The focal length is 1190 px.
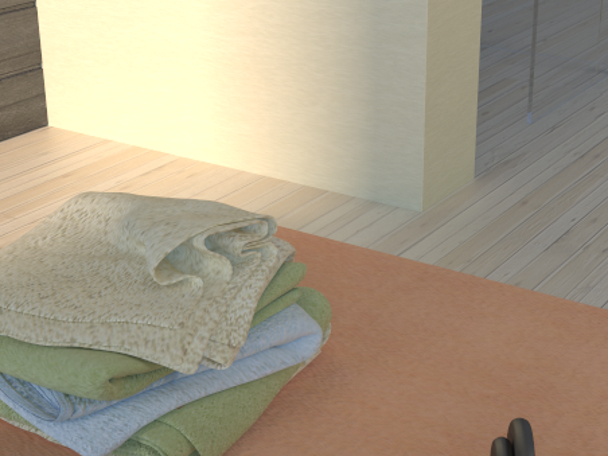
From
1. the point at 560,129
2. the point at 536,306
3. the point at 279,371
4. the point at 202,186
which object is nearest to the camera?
the point at 279,371

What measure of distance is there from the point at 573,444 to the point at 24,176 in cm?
123

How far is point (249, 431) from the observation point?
55.5 inches

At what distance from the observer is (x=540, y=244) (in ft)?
6.25

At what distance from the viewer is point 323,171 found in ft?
6.98

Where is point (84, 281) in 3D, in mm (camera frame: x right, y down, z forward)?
(-257, 63, 1425)

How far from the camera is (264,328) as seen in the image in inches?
56.2

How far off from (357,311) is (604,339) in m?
0.35

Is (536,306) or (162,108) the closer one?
(536,306)

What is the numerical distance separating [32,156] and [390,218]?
740 millimetres

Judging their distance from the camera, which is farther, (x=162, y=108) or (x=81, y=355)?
(x=162, y=108)

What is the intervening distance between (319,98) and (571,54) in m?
0.73

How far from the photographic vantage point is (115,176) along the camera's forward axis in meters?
2.21

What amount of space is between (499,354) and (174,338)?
0.48m

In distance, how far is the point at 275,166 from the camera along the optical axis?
2187mm

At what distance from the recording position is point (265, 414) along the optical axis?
56.8 inches

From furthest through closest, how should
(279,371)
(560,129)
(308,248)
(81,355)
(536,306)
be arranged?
(560,129)
(308,248)
(536,306)
(279,371)
(81,355)

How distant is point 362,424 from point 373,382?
0.10 m

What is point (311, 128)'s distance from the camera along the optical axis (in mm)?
2112

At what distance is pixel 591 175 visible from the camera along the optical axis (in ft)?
7.20

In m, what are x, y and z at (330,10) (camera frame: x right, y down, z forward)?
(0.04, -0.37, 2.01)

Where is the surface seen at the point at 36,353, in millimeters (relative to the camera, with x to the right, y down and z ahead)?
(-289, 136, 1320)

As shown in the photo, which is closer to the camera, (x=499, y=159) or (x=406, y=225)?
(x=406, y=225)
